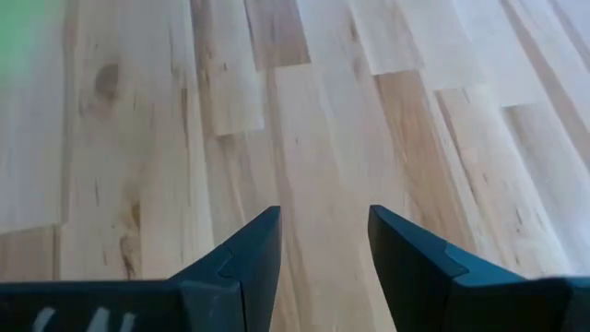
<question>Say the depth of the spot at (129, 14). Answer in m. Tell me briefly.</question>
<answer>It's roughly 0.238 m from the lens.</answer>
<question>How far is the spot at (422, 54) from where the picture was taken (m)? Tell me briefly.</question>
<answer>0.239 m, roughly.</answer>
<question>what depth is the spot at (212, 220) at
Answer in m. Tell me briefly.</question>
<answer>It's roughly 0.189 m from the lens.</answer>
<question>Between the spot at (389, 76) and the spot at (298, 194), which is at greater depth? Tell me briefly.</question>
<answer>The spot at (389, 76) is farther.</answer>
